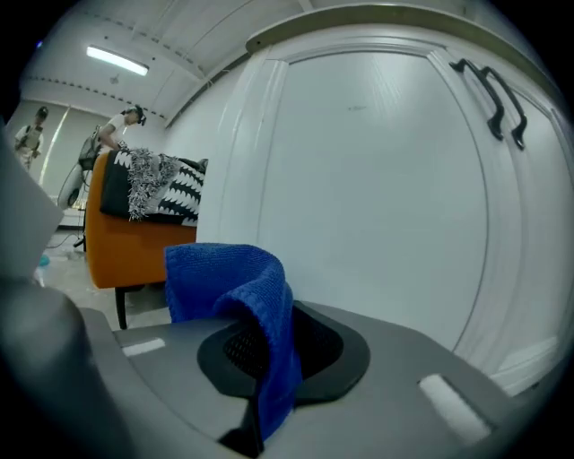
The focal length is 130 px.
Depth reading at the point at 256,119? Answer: Roughly 5.0 in
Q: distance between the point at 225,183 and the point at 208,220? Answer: Roughly 1.9 in
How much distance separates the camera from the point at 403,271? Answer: Roughly 2.8 in
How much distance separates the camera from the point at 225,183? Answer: Roughly 5.5 in
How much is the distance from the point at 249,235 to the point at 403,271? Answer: Roughly 4.8 in
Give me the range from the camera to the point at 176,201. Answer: Roughly 12.9 in
